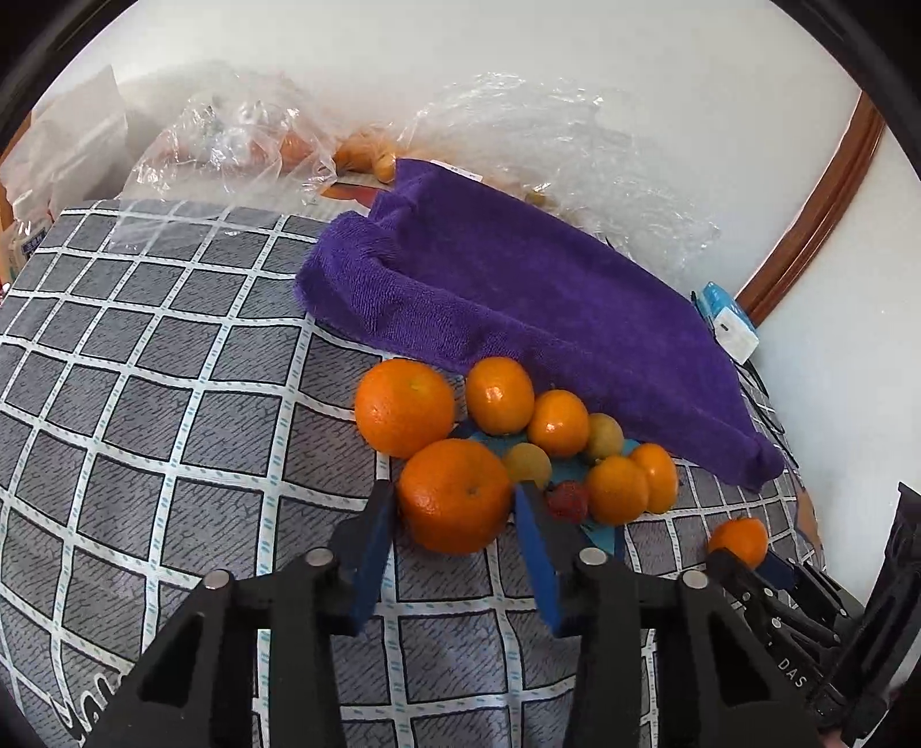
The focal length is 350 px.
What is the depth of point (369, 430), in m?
0.127
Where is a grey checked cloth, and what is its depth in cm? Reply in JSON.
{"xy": [177, 419], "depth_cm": 10.9}
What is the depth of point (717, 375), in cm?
28.2
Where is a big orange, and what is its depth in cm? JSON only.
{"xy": [452, 487], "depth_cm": 10.9}
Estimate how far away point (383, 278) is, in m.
0.146
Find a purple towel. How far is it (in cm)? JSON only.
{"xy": [455, 274], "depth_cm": 22.7}
